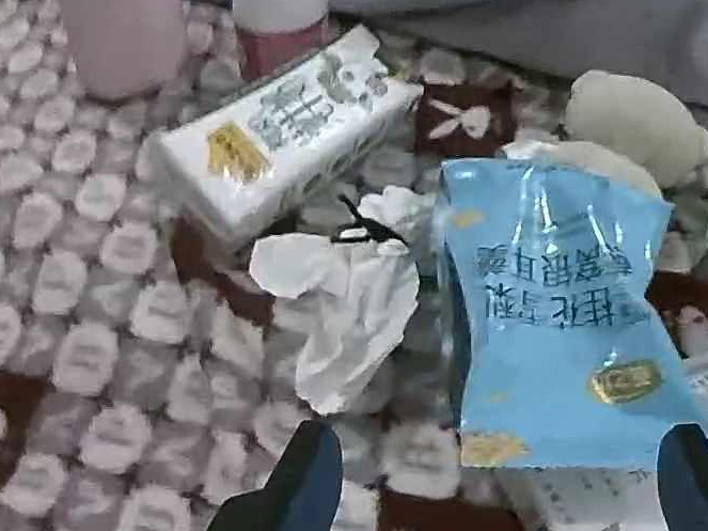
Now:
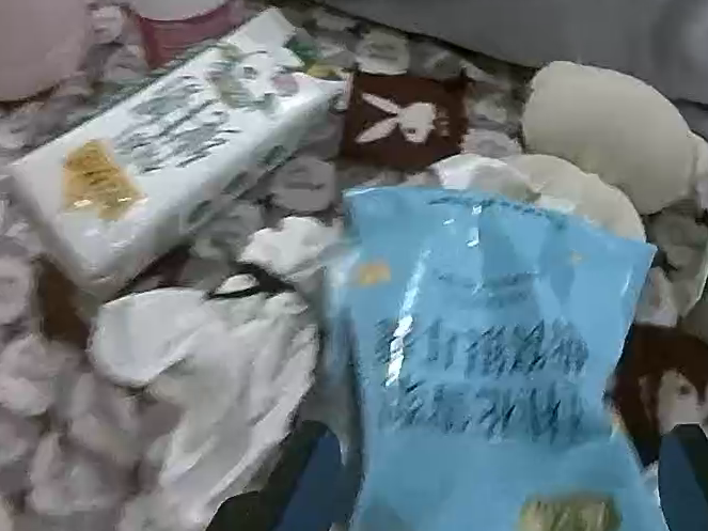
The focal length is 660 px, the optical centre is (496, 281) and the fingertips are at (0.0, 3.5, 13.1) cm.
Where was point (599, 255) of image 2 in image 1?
[633, 206]
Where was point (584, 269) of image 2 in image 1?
[623, 214]
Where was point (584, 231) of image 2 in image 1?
[620, 189]
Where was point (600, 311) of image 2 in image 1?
[636, 242]
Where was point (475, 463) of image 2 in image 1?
[553, 344]
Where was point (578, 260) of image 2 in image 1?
[618, 208]
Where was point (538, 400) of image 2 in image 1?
[597, 298]
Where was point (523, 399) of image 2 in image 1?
[586, 298]
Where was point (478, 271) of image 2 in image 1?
[547, 215]
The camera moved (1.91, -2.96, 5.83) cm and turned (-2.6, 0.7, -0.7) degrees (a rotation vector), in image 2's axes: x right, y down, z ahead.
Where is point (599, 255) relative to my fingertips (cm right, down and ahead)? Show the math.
Same point in image 1: (633, 206)
Lens distortion: small
With the camera's turn undone = (633, 206) rotated by (2.6, -0.7, 0.7) degrees = (627, 177)
Shift in y = 177 - 255 = -78 px
Pixels from centre = 177 - 281 = -104 px
Depth = (focal length * move down - pixels from centre * move ahead) / shift = (660 * (-2.96) - (-104) * 5.83) / (-78) = (-1953.6 - (-606.32)) / (-78) = -1347.28 / (-78) = 17.3 cm
Right of the camera = (x - centre x) * depth / focal length = (599 - 496) * 17.3 / 660 = 2.7 cm
Down from the camera = (y - centre y) * depth / focal length = (255 - 281) * 17.3 / 660 = -0.7 cm
From the fingertips = (right, down, depth) - fingertips = (2.7, -0.7, 17.3) - (0.0, 3.5, 13.1) = (2.7, -4.2, 4.2) cm
Is that point where the fingertips would close? no
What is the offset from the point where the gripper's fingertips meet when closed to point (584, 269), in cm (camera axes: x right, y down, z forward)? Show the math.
Same point in image 1: (623, 214)
Lens distortion: small
With the camera's turn undone = (623, 214) rotated by (2.6, -0.7, 0.7) degrees = (616, 185)
Shift in y = 185 - 269 = -84 px
Pixels from centre = 185 - 281 = -96 px
Depth = (focal length * move down - pixels from centre * move ahead) / shift = (660 * (-2.96) - (-96) * 5.83) / (-84) = (-1953.6 - (-559.68)) / (-84) = -1393.92 / (-84) = 16.6 cm
Right of the camera = (x - centre x) * depth / focal length = (584 - 496) * 16.6 / 660 = 2.2 cm
Down from the camera = (y - centre y) * depth / focal length = (269 - 281) * 16.6 / 660 = -0.3 cm
From the fingertips = (right, down, depth) - fingertips = (2.2, -0.3, 16.6) - (0.0, 3.5, 13.1) = (2.2, -3.8, 3.5) cm
Is that point where the fingertips would close? no
